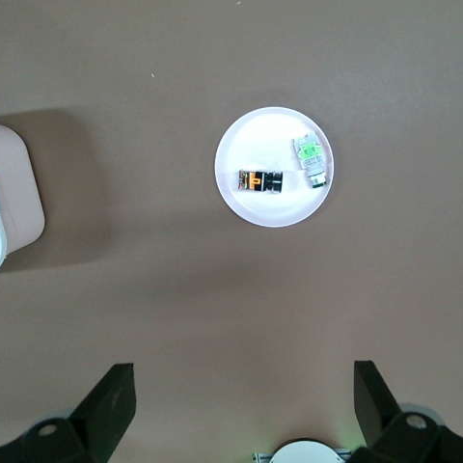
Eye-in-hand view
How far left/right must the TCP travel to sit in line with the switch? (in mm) That's 3 mm right.
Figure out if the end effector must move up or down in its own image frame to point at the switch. Move up in the image.
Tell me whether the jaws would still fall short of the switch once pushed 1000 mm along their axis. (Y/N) N
